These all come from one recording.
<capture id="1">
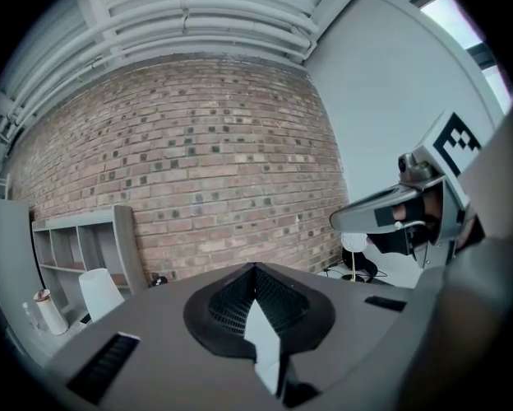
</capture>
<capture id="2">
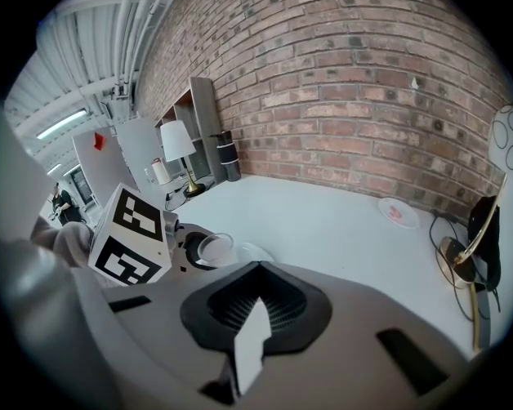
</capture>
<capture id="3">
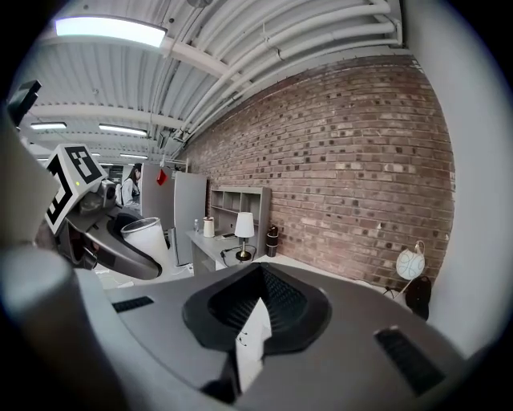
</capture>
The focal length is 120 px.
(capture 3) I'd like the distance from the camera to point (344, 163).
689 mm

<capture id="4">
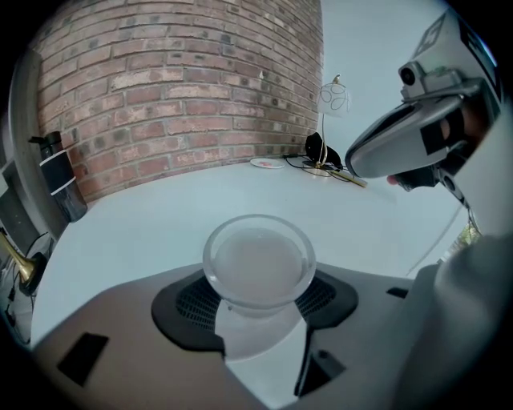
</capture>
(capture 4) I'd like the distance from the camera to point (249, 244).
67 mm

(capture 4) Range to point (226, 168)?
467 mm

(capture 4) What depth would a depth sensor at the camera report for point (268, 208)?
254 mm

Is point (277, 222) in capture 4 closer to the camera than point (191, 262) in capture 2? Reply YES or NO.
YES

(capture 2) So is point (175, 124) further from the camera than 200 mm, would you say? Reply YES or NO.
YES

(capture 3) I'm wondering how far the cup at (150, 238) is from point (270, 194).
1000 mm

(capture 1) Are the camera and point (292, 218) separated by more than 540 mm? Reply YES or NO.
YES

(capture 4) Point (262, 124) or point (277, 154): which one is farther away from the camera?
point (277, 154)

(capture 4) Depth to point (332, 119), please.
634 mm

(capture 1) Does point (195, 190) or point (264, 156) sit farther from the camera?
point (264, 156)

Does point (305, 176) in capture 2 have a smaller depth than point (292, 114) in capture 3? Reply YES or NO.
YES

